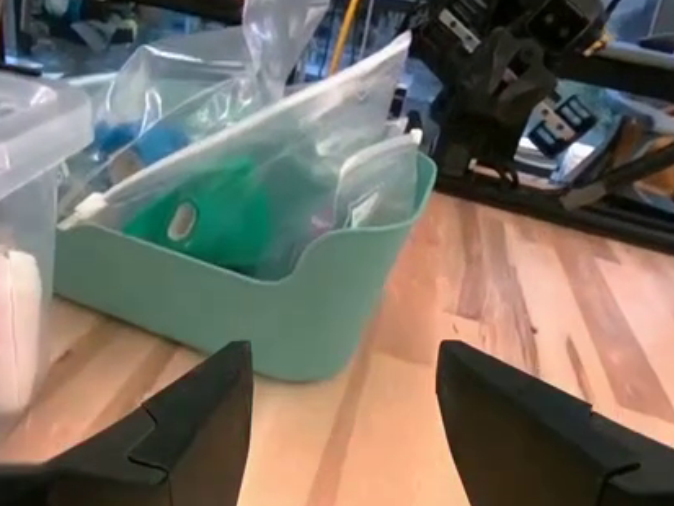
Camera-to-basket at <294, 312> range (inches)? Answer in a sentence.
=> Relative to the camera, the basket at <294, 312> sits at a depth of 11.3 inches.
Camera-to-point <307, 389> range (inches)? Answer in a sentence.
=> Relative to the camera, point <307, 389> sits at a depth of 12.3 inches.
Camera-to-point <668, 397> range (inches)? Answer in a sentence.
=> Relative to the camera, point <668, 397> sits at a depth of 15.0 inches.
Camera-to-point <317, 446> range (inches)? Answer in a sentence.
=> Relative to the camera, point <317, 446> sits at a depth of 10.9 inches.
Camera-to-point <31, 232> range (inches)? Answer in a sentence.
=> Relative to the camera, point <31, 232> sits at a depth of 9.0 inches.
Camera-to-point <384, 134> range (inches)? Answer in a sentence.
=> Relative to the camera, point <384, 134> sits at a depth of 12.2 inches.
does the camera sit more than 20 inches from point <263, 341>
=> No
